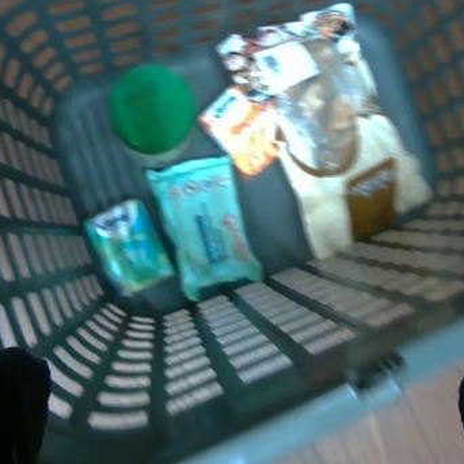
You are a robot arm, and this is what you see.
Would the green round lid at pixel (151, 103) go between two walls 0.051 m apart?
nope
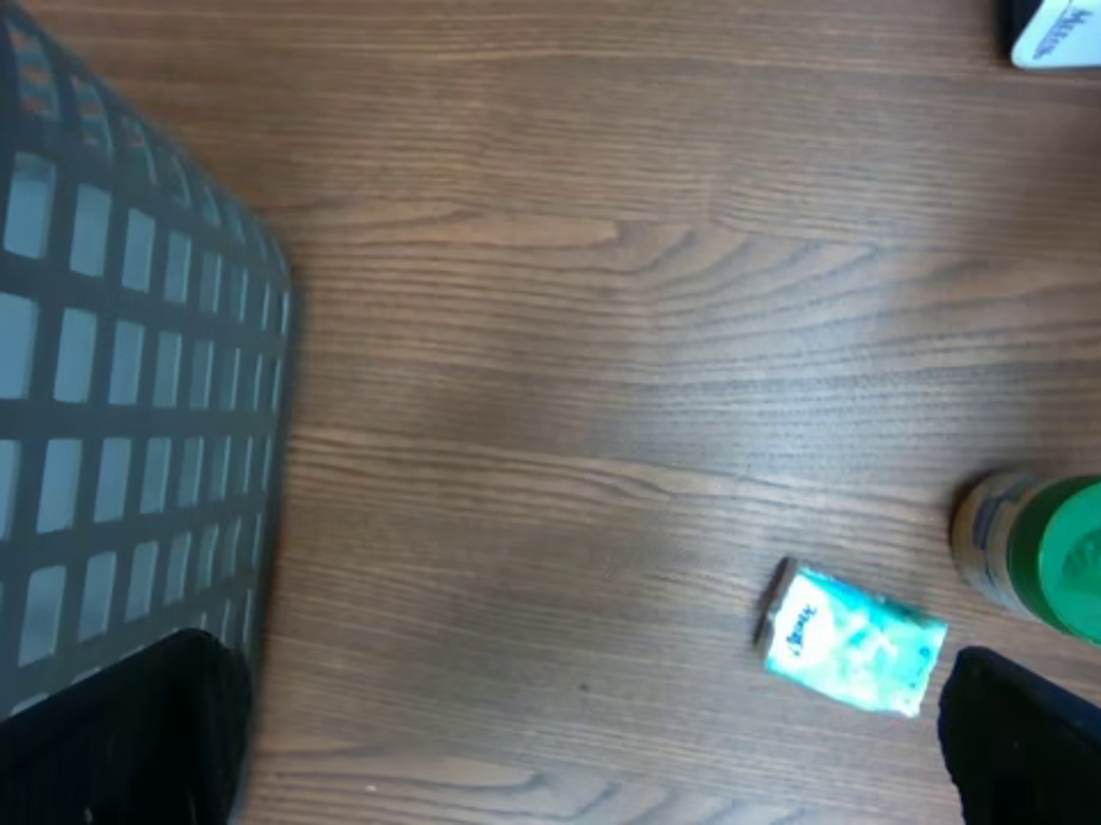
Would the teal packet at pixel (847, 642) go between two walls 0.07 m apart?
yep
